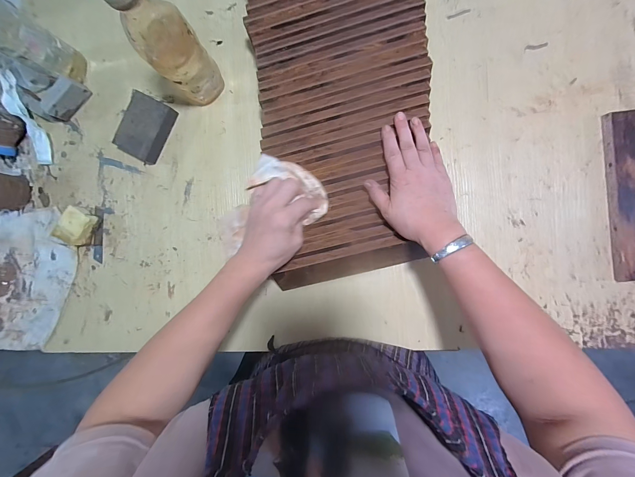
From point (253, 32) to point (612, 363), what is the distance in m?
1.956

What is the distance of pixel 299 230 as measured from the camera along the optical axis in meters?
0.361

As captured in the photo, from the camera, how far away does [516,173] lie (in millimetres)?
428

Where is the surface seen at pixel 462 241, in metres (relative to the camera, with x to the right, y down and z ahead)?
(0.172, 0.003, 0.325)

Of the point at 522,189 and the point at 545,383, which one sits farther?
the point at 522,189

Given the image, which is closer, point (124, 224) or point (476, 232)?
point (476, 232)

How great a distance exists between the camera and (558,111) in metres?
0.421

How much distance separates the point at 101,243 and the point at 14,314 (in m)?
0.230

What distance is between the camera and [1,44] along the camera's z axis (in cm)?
37.4

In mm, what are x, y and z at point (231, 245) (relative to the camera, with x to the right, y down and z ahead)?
(-128, 11, 409)

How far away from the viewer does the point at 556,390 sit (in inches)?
9.27

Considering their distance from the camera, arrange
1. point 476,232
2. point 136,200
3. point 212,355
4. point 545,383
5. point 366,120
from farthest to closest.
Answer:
point 136,200 → point 476,232 → point 366,120 → point 212,355 → point 545,383

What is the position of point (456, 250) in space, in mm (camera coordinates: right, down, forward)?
(163, 14, 321)

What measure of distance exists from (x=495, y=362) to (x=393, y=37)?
0.426 m

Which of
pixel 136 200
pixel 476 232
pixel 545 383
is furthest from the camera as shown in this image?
pixel 136 200

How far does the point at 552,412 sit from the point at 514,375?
0.036m

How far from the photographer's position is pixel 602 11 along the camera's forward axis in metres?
0.419

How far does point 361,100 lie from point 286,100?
0.107 meters

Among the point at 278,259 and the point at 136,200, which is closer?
the point at 278,259

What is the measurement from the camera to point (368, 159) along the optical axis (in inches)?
15.47

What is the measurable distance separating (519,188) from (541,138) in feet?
0.271

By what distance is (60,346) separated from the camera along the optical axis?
502mm

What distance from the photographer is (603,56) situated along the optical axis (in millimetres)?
418
